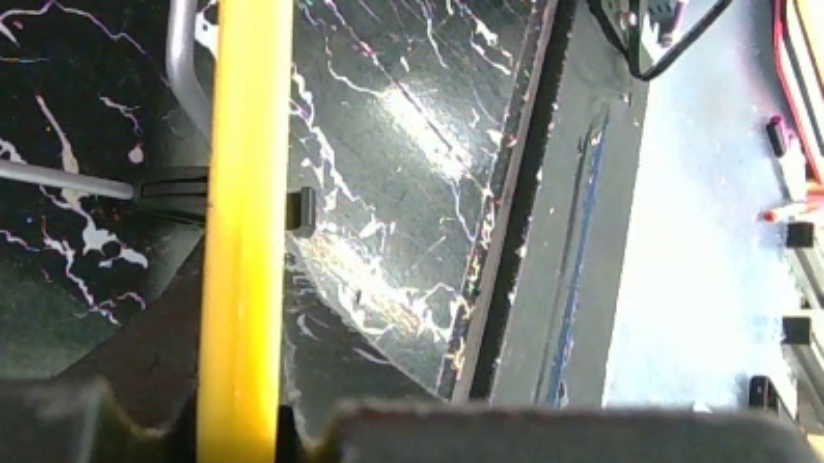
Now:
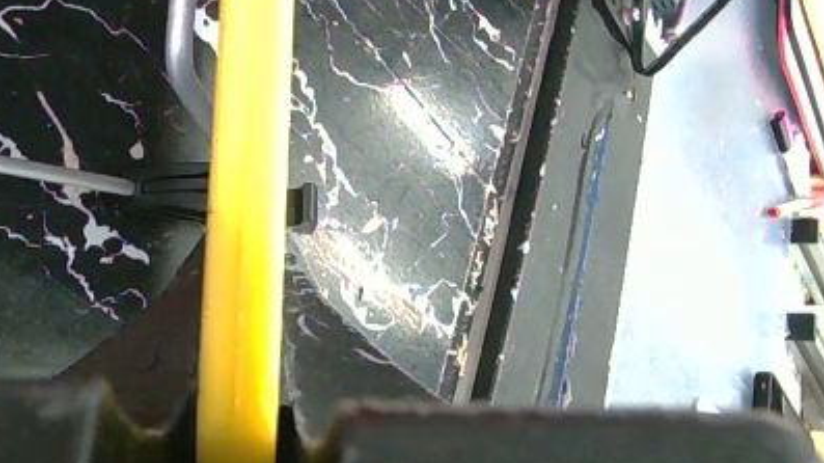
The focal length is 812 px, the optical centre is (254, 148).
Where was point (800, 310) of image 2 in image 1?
[795, 314]
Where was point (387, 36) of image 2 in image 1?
[385, 40]
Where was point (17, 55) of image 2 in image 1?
[17, 59]
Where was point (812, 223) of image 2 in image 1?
[807, 227]
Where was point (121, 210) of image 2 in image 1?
[120, 214]
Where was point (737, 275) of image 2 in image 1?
[733, 279]
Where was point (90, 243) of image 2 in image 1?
[89, 247]
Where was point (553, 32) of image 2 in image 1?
[549, 36]
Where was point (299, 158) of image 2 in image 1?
[298, 162]
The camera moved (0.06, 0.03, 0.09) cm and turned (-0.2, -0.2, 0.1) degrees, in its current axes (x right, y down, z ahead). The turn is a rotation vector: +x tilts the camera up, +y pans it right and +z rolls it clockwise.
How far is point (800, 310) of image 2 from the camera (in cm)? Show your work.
In image 1: (795, 314)
Lens distortion: too large to triangulate
Estimated depth: about 82.0 cm
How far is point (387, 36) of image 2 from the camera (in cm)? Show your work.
In image 1: (385, 40)
Lens distortion: small
With the camera's turn undone = (385, 40) rotated by (0.2, 0.2, -0.1) degrees = (388, 37)
Disparity in x = 388 - 387 = 1 px, too small to triangulate
Estimated depth: about 37.0 cm
